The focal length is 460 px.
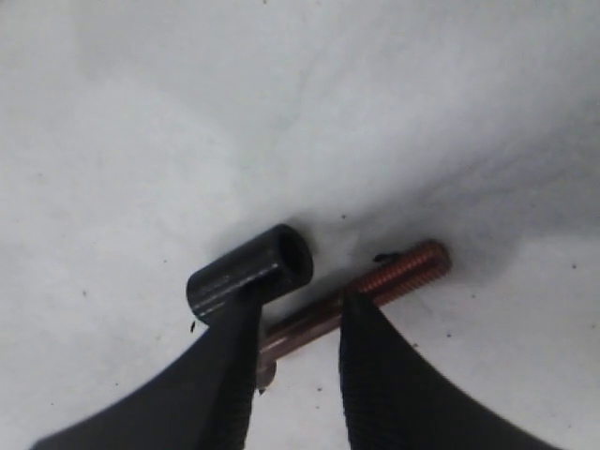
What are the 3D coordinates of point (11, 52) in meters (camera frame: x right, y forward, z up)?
(-0.082, 0.132, 0.043)

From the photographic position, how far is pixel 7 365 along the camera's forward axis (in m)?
0.20

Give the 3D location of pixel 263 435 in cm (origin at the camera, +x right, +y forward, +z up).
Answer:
(-1.3, 16.7, -8.3)

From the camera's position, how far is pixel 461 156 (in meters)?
0.11

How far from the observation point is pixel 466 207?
0.11m

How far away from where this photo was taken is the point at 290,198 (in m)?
0.12

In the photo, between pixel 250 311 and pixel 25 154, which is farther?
pixel 25 154

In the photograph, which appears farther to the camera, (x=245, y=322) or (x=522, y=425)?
(x=522, y=425)

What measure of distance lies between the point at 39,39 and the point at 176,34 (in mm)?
43

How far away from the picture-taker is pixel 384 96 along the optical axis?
0.351ft

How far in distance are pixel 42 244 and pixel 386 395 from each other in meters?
0.14

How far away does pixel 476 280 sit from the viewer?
119 mm

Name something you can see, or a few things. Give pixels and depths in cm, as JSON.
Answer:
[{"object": "short black sleeve", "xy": [250, 270], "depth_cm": 12.5}, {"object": "copper bolt", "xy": [412, 266], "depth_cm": 11.7}]

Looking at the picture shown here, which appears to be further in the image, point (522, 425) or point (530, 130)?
point (522, 425)

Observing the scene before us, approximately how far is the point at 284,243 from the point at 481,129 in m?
0.06

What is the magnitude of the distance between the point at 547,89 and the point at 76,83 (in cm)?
12.0

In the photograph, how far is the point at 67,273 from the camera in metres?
0.16

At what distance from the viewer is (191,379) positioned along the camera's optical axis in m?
0.07
